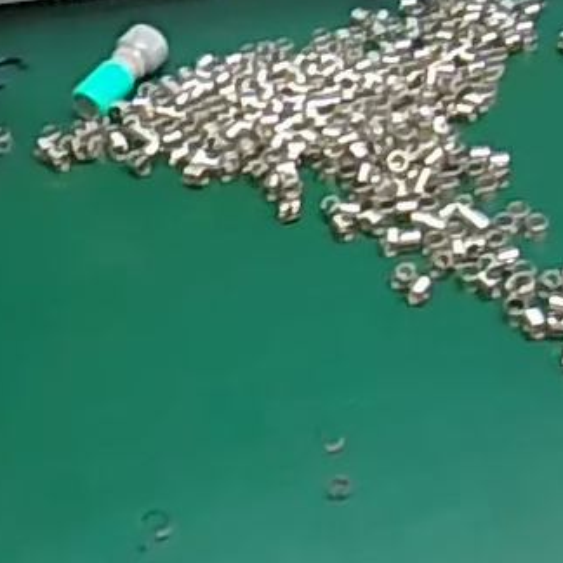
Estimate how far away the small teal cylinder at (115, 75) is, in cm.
58.6
